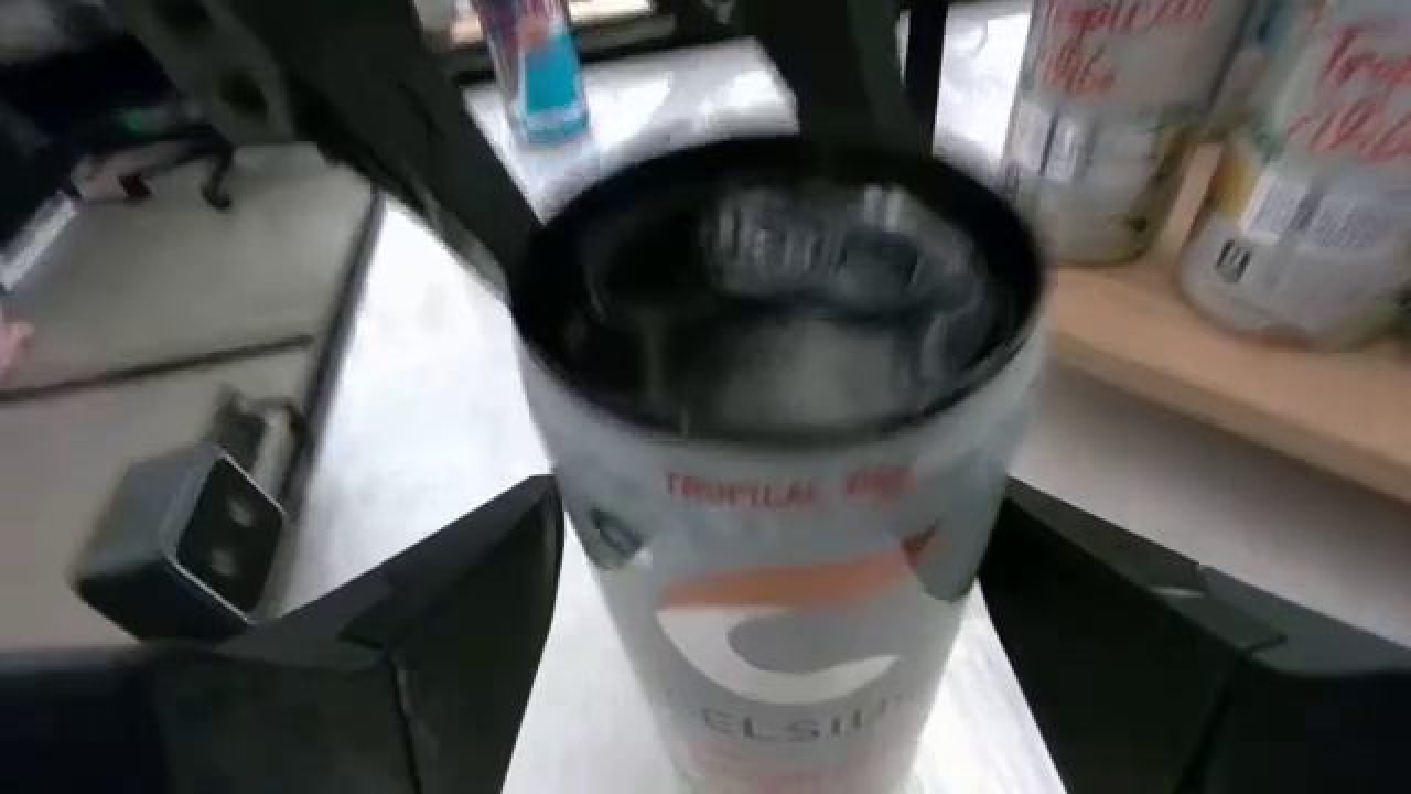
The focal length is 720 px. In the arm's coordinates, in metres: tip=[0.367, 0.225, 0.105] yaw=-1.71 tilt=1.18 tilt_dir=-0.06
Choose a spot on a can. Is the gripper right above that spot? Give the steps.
Can: pixel (785, 442)
Spot straight below the gripper: (815, 755)
Error right in the image ≈ 0.004 m
Error up in the image ≈ -0.025 m (measured in the arm's xy plane; from this camera angle, the point appears above the landing spot)
Image right, in the arm's axes = (cos(yaw), sin(yaw)) = (cos(-1.71), sin(-1.71)) = (-0.139, -0.990)
Image up, in the arm's axes = (-sin(yaw), cos(yaw)) = (0.990, -0.139)
Move = error right * image right + error up * image up = 0.004 * (-0.139, -0.990) + (-0.025) * (0.990, -0.139) = (-0.025, 0.000) m
Target = tip + move = (0.367, 0.225) + (-0.025, 0.000) = (0.342, 0.225) m
Length of the move = sqrt((-0.025)^2 + 0.000^2) = 0.025 m
Lined up (within 0.02 m)? 0.025 >= 0.02, so no
